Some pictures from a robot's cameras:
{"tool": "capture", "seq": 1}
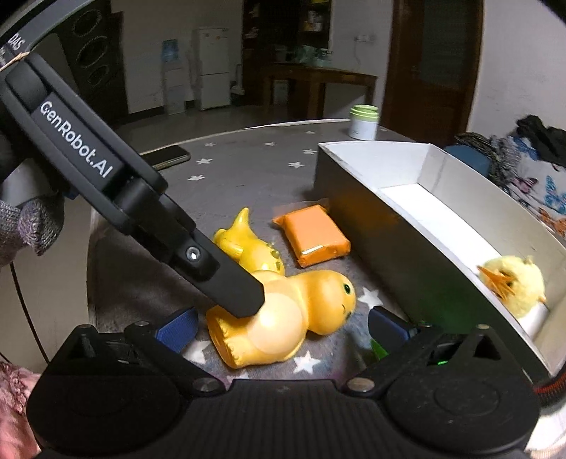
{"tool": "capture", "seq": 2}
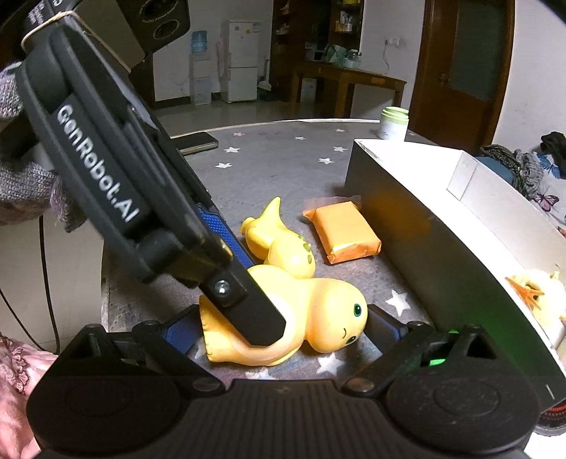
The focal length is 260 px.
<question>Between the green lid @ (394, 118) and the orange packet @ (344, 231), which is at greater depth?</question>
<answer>green lid</answer>
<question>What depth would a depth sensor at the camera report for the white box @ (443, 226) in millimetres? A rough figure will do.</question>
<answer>146</answer>
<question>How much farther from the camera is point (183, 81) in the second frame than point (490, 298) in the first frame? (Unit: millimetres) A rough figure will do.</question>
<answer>3238</answer>
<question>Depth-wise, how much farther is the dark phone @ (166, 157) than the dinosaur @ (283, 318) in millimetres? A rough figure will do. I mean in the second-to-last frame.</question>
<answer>253</answer>
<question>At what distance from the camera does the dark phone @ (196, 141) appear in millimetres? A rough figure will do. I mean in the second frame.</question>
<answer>393</answer>
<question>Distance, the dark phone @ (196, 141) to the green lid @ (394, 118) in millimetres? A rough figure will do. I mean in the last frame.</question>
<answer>389</answer>
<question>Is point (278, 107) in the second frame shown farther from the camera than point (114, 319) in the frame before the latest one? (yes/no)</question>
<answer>Yes.</answer>
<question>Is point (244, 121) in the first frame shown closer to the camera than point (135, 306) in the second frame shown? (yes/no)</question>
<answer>No.</answer>
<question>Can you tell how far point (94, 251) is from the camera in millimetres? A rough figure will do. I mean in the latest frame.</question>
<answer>1060</answer>
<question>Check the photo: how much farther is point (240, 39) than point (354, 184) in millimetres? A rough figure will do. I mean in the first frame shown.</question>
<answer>3062</answer>
